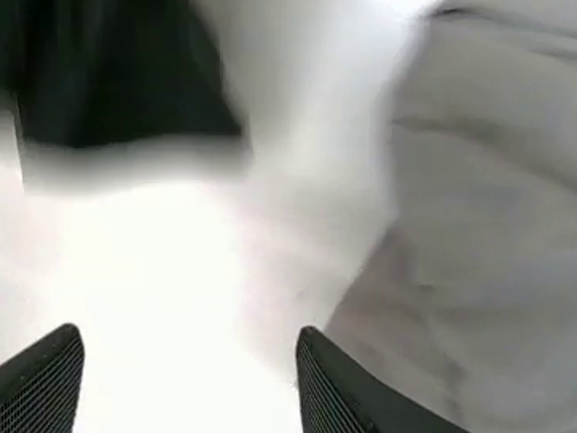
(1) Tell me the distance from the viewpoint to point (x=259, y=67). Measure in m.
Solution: 0.263 m
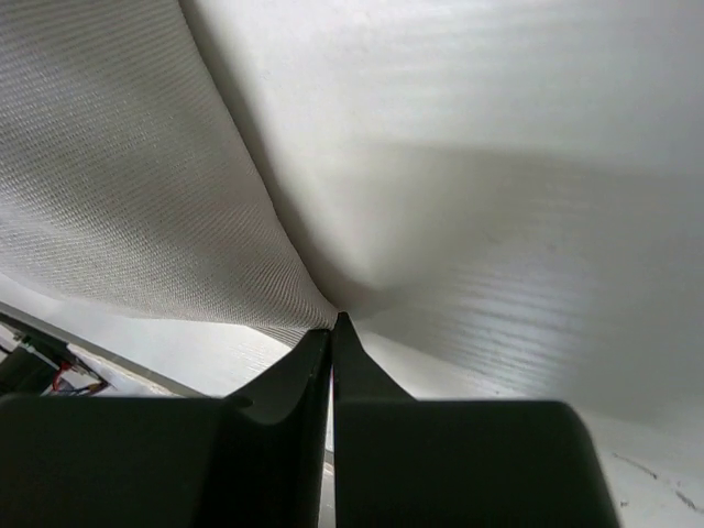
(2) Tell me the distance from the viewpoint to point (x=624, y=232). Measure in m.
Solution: 0.080 m
